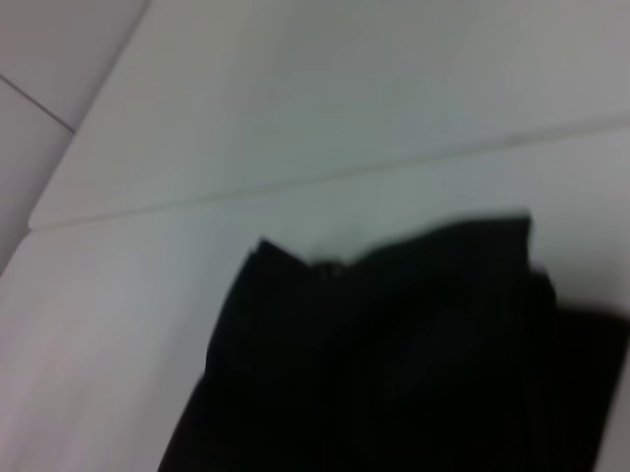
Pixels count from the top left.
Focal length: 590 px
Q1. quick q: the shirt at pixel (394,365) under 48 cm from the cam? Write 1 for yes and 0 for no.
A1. 1

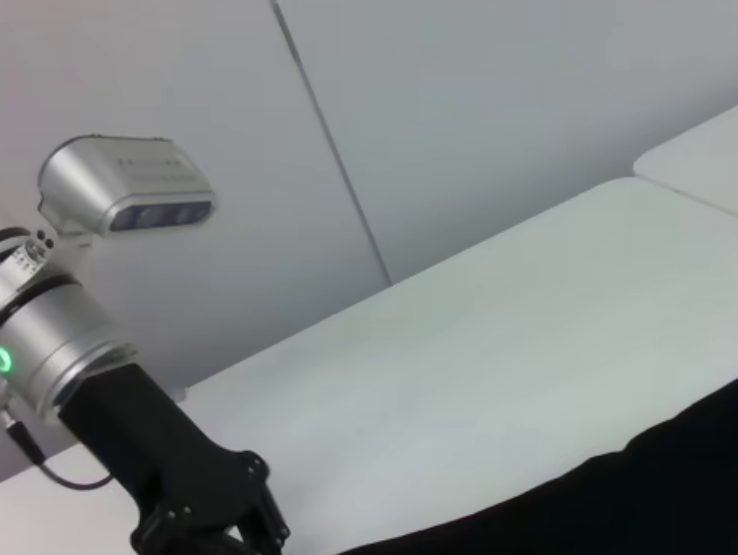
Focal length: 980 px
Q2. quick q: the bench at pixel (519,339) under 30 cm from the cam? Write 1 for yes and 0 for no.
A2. 0

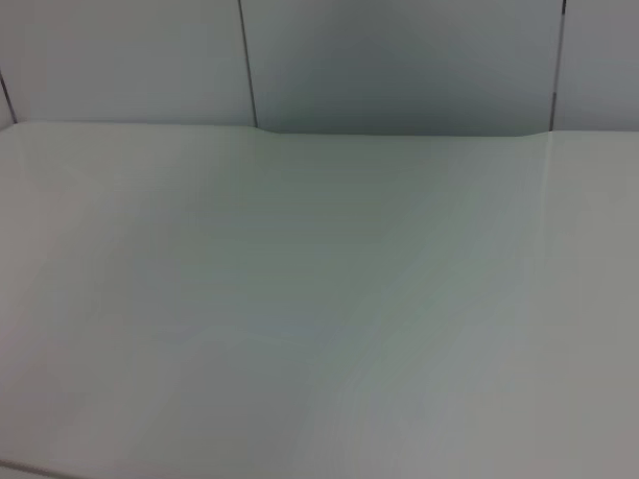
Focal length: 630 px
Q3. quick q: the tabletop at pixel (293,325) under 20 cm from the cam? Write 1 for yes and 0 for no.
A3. 0

